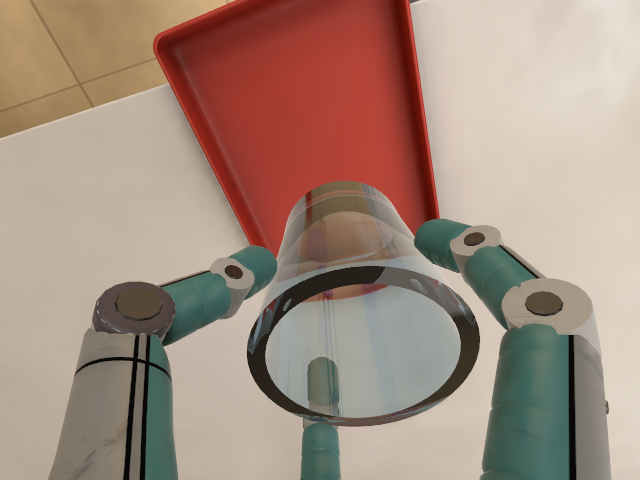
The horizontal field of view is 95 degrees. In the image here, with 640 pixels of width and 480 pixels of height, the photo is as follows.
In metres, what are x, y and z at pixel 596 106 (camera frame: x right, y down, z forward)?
(0.212, -0.102, 0.226)

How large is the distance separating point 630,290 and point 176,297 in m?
0.44

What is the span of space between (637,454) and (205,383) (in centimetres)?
67.7

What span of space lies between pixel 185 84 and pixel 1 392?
0.49 meters

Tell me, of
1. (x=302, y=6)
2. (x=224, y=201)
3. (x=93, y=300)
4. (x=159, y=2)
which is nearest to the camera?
(x=302, y=6)

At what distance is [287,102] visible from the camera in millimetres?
222

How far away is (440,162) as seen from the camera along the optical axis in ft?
0.81

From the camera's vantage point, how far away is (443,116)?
22.9 cm

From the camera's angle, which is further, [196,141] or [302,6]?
[196,141]

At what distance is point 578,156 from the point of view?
0.802ft

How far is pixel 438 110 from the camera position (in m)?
0.23

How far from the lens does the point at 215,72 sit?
8.36 inches

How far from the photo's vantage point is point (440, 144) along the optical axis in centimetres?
24.0

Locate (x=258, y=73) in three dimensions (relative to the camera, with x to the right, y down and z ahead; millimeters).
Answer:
(-44, -120, 213)

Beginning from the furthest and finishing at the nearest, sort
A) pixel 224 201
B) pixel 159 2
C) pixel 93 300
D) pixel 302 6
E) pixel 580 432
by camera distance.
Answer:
pixel 159 2
pixel 93 300
pixel 224 201
pixel 302 6
pixel 580 432

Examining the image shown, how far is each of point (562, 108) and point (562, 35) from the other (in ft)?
0.16

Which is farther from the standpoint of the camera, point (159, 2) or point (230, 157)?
point (159, 2)

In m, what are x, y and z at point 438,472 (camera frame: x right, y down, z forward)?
(0.199, 0.390, 0.495)

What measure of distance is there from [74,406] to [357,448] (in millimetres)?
517

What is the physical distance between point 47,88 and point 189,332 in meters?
1.47

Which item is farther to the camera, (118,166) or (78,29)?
(78,29)

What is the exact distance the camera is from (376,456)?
1.543ft

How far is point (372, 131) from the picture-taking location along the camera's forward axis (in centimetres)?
23.2
